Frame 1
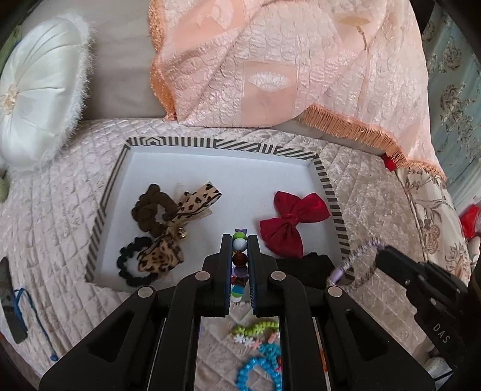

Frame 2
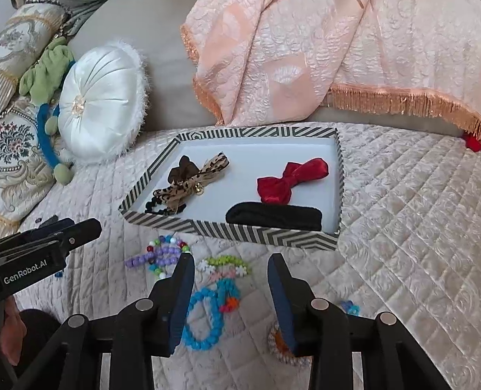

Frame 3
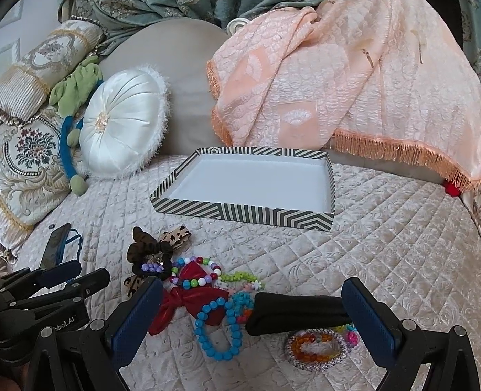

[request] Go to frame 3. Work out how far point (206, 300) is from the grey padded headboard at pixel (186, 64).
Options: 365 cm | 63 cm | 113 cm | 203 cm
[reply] 63 cm
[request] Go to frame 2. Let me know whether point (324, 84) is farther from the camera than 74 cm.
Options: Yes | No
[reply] No
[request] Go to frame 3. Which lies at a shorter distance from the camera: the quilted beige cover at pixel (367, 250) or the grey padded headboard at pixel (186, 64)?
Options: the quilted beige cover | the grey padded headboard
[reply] the quilted beige cover
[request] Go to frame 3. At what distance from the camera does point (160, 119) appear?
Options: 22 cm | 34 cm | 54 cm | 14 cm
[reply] 54 cm
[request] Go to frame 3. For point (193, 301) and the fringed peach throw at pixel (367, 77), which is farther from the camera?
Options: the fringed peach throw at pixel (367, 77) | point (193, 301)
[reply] the fringed peach throw at pixel (367, 77)
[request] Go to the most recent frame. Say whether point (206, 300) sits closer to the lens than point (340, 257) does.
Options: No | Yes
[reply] Yes
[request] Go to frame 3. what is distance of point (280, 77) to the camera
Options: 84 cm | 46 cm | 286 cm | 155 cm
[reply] 46 cm
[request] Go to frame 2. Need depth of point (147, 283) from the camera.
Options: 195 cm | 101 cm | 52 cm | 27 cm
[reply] 27 cm
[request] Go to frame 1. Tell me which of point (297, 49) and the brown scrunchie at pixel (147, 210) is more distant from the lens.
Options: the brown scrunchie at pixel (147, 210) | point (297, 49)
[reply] point (297, 49)
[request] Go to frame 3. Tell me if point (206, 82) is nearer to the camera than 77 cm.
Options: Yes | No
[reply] Yes
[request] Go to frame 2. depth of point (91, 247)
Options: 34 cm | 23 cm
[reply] 34 cm
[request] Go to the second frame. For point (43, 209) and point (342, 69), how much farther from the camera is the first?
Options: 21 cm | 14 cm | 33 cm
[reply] 14 cm
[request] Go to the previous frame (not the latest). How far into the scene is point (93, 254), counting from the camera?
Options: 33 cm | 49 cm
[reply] 33 cm
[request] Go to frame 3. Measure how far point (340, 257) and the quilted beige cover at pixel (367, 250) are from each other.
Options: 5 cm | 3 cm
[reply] 5 cm
